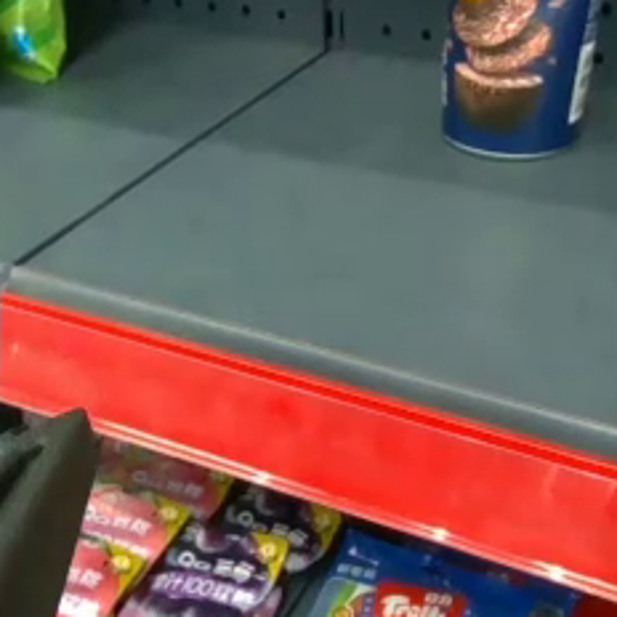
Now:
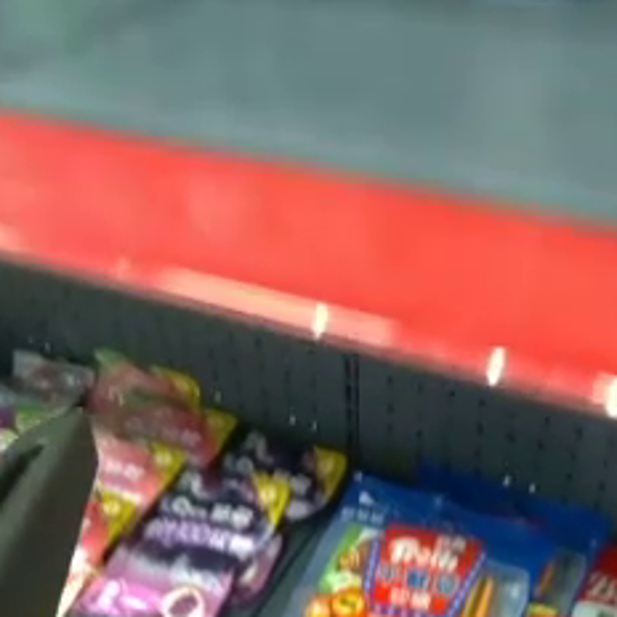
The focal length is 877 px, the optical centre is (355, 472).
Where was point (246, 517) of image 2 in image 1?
[247, 571]
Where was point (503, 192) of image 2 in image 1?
[476, 411]
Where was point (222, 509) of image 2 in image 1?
[224, 563]
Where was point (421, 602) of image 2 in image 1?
out of view
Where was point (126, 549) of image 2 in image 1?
[135, 601]
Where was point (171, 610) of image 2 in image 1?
out of view
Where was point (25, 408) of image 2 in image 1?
hidden
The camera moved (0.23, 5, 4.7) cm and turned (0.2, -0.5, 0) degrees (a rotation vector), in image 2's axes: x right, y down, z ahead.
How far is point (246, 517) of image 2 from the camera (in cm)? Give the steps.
Match in image 1: (247, 571)
Lens distortion: small
Corrected for the turn = (247, 571) rotated by (-0.2, 0.5, 0) degrees = (255, 574)
Disparity in y = 574 - 517 = 57 px
Pixels from centre = 574 - 472 = 102 px
Depth = (focal length * move down - pixels from centre * move ahead) / disparity = (877 * 5 - 102 * 4.7) / 57 = (4385 - 479.4) / 57 = 3905.6 / 57 = 68.5 cm
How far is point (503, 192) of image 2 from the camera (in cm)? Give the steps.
Match in image 1: (476, 411)
Lens distortion: small
Corrected for the turn = (476, 411) rotated by (-0.2, 0.5, 0) degrees = (484, 414)
Disparity in y = 414 - 192 = 222 px
Pixels from centre = 414 - 472 = -58 px
Depth = (focal length * move down - pixels from centre * move ahead) / disparity = (877 * 5 - (-58) * 4.7) / 222 = (4385 - (-272.6)) / 222 = 4657.6 / 222 = 21.0 cm
